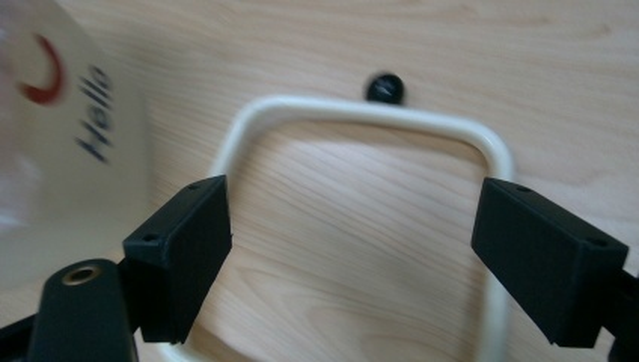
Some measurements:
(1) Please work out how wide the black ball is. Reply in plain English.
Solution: The black ball: about 1.9 centimetres.
